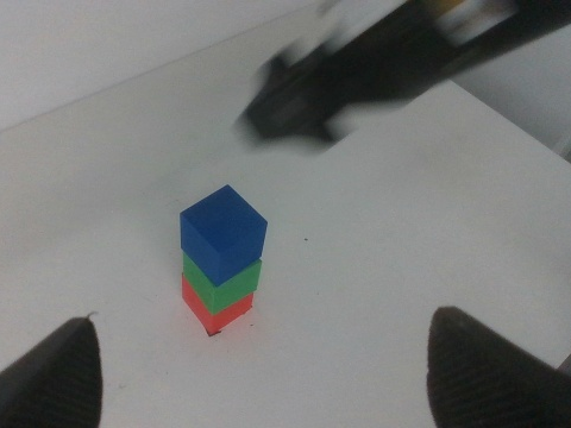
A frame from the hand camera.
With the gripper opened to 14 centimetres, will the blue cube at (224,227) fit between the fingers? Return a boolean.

true

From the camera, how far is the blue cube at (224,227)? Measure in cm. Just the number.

42.3

